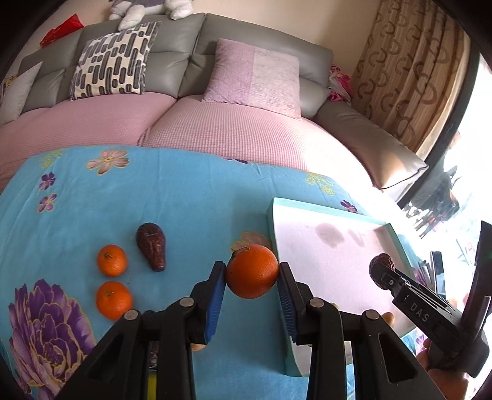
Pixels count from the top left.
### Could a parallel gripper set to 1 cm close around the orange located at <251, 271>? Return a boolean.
false

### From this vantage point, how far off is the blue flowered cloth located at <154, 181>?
26.6 cm

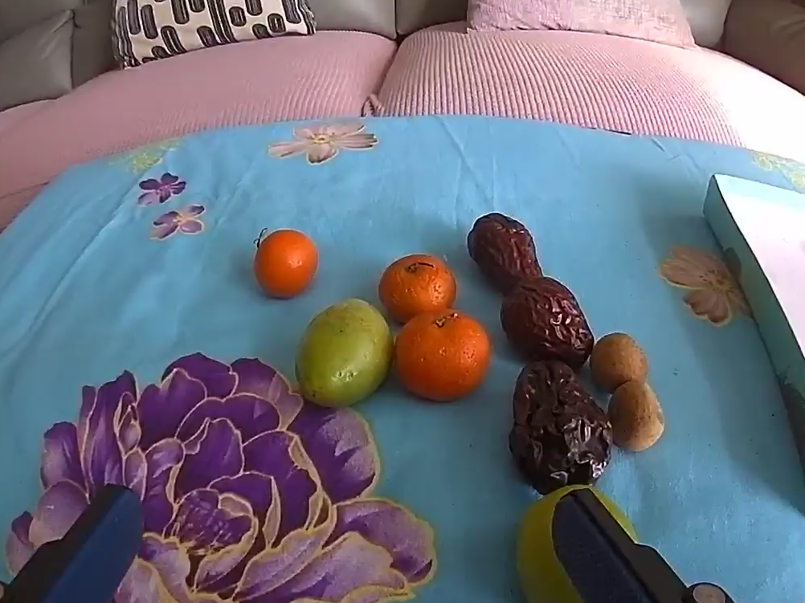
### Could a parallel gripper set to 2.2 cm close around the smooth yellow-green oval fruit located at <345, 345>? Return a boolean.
false

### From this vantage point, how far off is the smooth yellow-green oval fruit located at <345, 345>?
19.2 cm

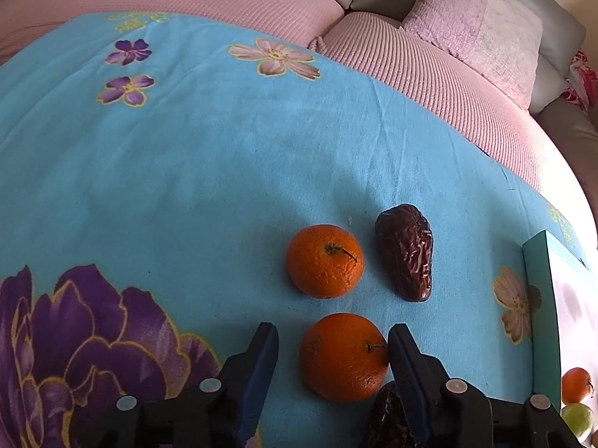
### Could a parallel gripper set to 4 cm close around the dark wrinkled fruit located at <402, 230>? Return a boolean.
true

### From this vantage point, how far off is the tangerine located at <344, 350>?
10.3 cm

